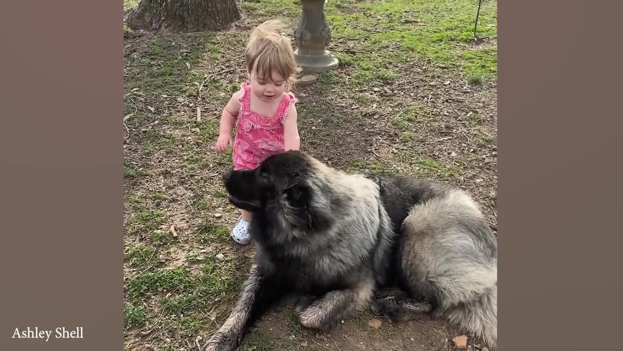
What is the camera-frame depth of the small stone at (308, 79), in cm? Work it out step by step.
Edges: (298, 80), (317, 78)
Physical size parallel to the image plane ≈ 27.6 cm
Apparent size = √((317 - 298)² + (80 - 78)²) = 19 px
Focal length ≈ 420 px
Distance = focal length · physical size / apparent size = 420 · 27.6 / 19 = 610.1 cm
